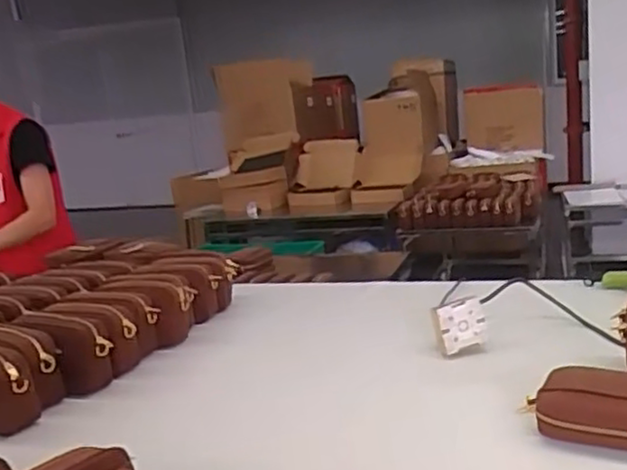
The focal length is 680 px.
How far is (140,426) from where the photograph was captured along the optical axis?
116.3 cm

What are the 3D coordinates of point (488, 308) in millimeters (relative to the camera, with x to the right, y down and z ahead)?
(310, 131, 1168)

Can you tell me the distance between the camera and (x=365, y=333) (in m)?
1.309

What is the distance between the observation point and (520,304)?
1.224 meters

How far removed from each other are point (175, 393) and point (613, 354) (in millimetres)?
749

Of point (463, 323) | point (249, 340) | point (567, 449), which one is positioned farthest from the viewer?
point (249, 340)

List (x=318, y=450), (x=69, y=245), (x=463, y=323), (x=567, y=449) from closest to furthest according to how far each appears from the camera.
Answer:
1. (x=567, y=449)
2. (x=318, y=450)
3. (x=463, y=323)
4. (x=69, y=245)

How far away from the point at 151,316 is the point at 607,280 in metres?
0.927

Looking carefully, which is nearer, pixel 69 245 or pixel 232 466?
pixel 232 466

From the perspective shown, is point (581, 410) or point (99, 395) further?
point (99, 395)

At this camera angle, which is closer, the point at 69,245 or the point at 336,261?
the point at 69,245

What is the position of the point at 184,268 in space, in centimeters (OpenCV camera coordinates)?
(-26.6, 7.3, 151.3)

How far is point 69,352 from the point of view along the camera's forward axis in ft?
3.782

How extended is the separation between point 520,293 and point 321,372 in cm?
41.0

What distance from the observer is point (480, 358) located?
1.117 meters

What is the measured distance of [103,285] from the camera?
1.449 metres

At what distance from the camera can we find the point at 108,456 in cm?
73.7

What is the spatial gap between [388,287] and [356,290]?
3.15 inches

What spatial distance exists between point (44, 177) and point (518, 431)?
4.708 feet

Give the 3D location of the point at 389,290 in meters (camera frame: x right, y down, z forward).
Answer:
(0.185, 0.133, 1.616)

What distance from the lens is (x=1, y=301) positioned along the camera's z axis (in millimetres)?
1376

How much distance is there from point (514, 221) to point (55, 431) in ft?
7.108

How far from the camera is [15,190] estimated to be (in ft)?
6.384
